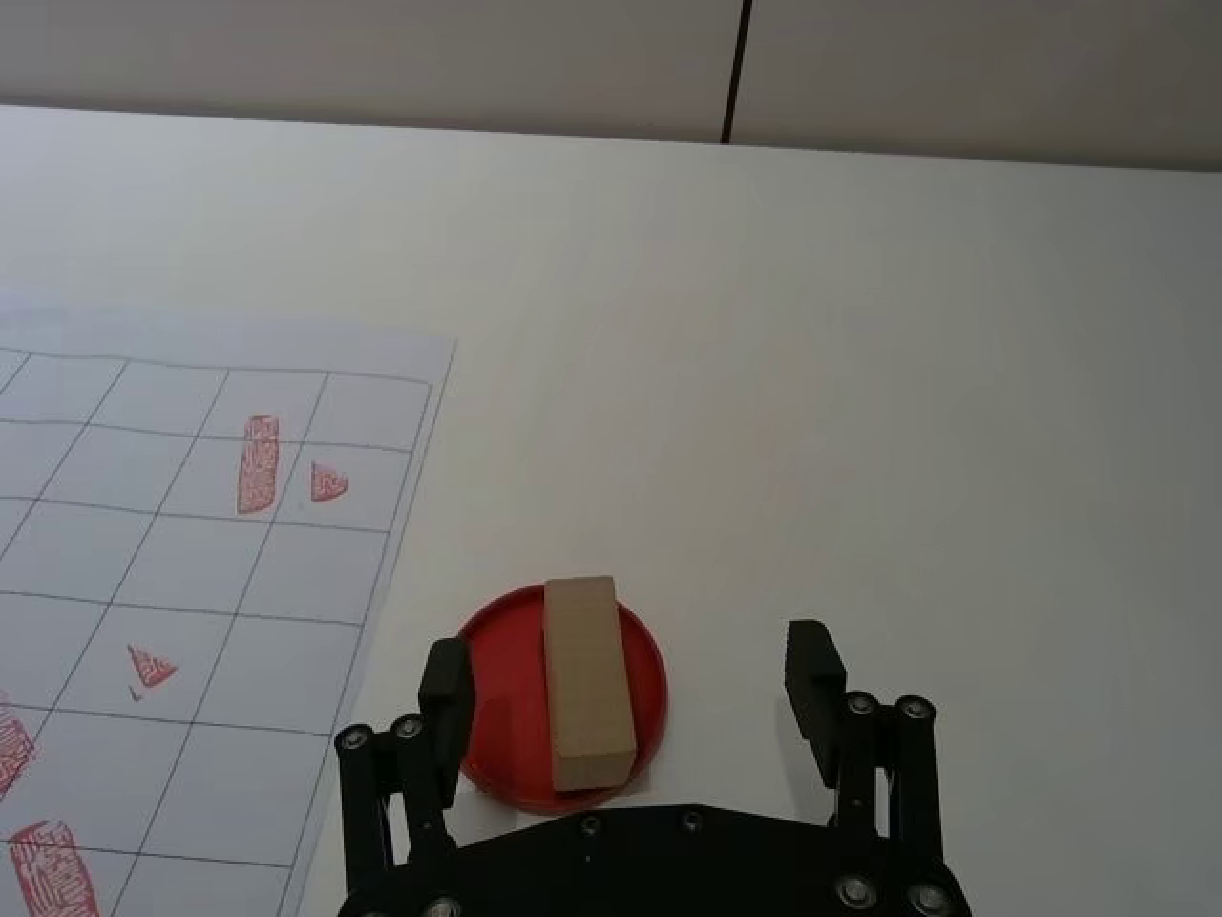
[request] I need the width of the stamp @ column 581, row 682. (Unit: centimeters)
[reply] 2.0
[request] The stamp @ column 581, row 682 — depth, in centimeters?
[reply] 18.8
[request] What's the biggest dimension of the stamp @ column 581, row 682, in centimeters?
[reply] 5.4
